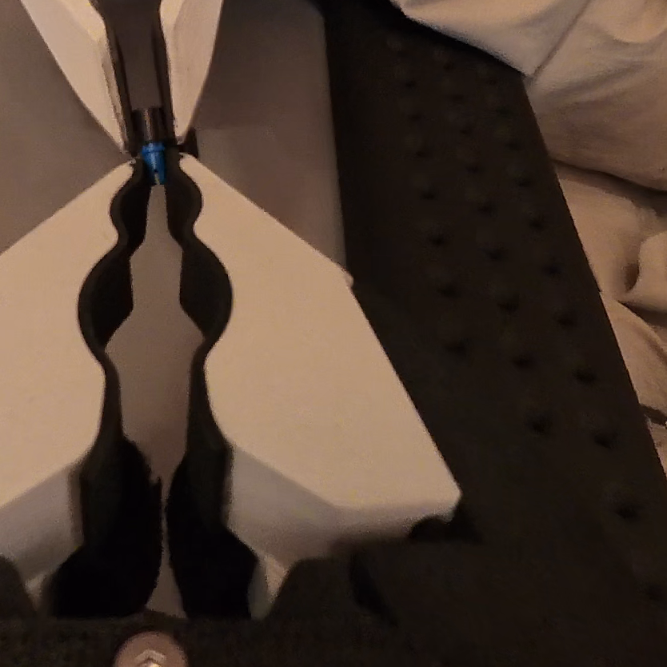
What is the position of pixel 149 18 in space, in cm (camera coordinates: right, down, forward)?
(-8.3, -14.6, 27.0)

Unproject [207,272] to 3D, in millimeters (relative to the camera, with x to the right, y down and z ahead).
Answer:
(-21, -10, 104)

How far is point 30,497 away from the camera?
6.4 centimetres

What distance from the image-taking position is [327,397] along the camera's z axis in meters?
0.083

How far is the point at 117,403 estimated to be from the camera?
77 mm

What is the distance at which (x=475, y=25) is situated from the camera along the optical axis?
0.311m

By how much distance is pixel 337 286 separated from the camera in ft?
0.326

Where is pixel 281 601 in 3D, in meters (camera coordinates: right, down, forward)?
(-0.006, 0.023, 0.063)

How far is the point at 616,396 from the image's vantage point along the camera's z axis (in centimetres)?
25.1

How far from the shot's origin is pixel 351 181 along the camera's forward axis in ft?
0.861

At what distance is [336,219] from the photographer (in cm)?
26.3

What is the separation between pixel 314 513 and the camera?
0.234 feet
